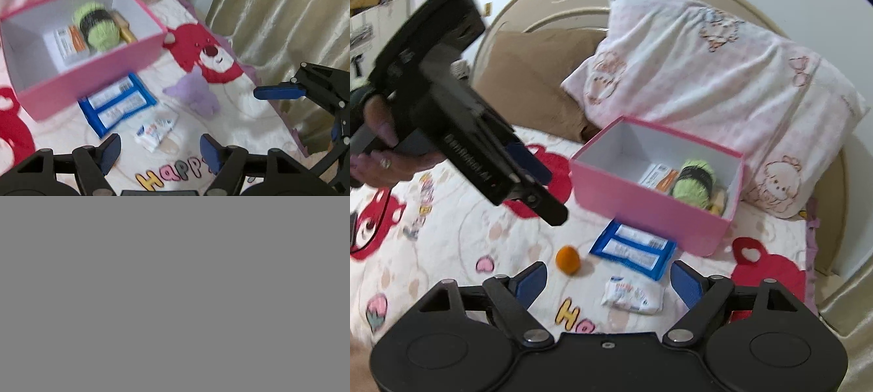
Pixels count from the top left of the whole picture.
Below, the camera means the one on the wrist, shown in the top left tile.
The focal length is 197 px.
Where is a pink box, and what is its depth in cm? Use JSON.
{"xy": [93, 77], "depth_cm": 31.7}
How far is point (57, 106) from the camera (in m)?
0.31
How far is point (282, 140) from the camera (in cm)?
40.9
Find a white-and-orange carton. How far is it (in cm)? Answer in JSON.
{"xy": [67, 43], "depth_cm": 36.6}
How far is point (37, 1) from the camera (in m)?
0.31
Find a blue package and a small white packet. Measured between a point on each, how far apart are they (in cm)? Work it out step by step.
Blue package: at (116, 103), depth ≈ 35.6 cm
Small white packet: at (156, 133), depth ≈ 33.8 cm
Offset across the image ≈ 8.9 cm
Depth offset = 35.6 − 33.8 = 1.8 cm
Straight-line distance = √(offset across the image² + depth offset²) = √(8.9² + 1.8²) = 9.1 cm
